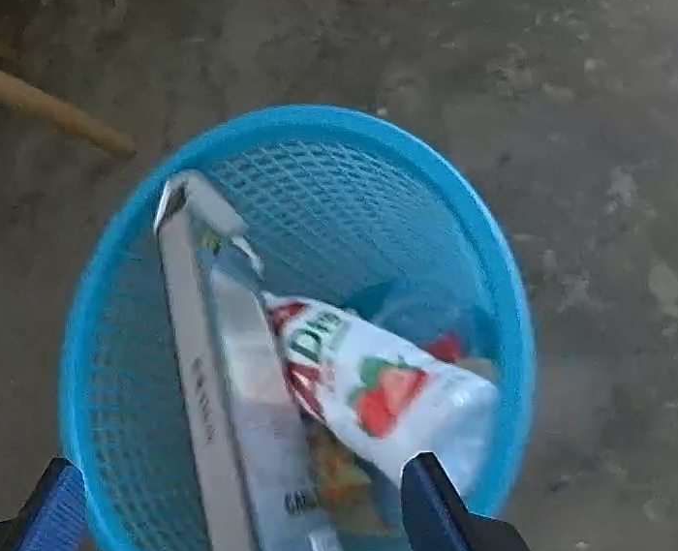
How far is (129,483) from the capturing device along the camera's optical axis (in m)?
0.30

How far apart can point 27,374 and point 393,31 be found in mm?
604

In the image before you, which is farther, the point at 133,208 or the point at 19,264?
the point at 19,264

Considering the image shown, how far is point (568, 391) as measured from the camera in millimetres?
408

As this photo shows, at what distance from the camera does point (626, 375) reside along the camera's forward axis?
393 millimetres

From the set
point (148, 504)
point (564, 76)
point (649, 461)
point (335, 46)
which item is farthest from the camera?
point (335, 46)

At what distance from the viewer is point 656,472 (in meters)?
0.36

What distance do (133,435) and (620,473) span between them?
332mm

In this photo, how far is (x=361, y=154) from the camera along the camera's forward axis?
290 mm

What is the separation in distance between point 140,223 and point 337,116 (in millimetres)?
139

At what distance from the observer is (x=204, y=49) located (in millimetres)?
674

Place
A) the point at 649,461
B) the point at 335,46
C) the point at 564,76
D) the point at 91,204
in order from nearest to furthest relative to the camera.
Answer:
the point at 649,461 < the point at 564,76 < the point at 335,46 < the point at 91,204

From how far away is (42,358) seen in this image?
68.1 centimetres

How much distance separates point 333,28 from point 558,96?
25.0cm

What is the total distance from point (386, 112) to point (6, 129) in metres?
0.68

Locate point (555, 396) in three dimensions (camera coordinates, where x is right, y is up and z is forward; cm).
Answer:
(16.1, -8.5, 41.2)

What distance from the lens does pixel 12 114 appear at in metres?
0.86

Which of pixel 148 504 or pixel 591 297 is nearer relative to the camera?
pixel 148 504

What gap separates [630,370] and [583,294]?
2.61 inches

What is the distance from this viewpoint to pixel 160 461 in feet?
1.07

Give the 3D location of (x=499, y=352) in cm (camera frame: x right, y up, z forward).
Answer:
(6.6, -3.1, 23.7)

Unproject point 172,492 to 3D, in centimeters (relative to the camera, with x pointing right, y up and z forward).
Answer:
(-9.2, -12.3, 31.3)

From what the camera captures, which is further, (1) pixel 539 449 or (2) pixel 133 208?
(1) pixel 539 449
